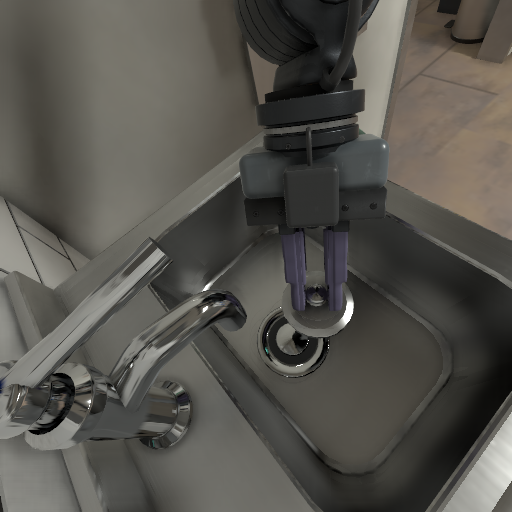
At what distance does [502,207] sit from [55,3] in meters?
1.556

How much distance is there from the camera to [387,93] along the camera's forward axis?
1049mm

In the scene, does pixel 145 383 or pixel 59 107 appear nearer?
pixel 145 383

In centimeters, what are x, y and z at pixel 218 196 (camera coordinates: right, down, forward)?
(-4.7, -7.4, 35.4)

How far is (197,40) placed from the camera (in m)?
0.516

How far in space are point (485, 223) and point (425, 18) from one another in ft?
6.155

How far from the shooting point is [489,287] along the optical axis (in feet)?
0.801

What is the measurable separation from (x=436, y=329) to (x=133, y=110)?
0.583 meters

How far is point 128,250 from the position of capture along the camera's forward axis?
328 millimetres

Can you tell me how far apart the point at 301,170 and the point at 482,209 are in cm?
142.4

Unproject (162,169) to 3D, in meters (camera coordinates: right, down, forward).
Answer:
(-0.204, -0.189, 0.619)

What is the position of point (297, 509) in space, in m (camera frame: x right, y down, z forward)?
(0.027, 0.163, 0.183)

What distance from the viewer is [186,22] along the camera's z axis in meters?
0.488

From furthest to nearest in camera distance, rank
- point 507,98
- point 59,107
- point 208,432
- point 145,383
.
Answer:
1. point 507,98
2. point 59,107
3. point 208,432
4. point 145,383

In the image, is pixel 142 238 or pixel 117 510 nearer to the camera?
pixel 117 510

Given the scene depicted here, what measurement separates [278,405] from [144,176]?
510 millimetres

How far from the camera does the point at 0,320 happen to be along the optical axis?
9.21 inches

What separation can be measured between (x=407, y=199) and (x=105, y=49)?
488mm

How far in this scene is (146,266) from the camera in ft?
0.382

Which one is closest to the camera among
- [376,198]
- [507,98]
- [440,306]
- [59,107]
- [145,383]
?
[145,383]

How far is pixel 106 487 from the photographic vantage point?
176 mm

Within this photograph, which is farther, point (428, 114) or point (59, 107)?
point (428, 114)

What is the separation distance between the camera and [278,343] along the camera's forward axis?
35.8 centimetres
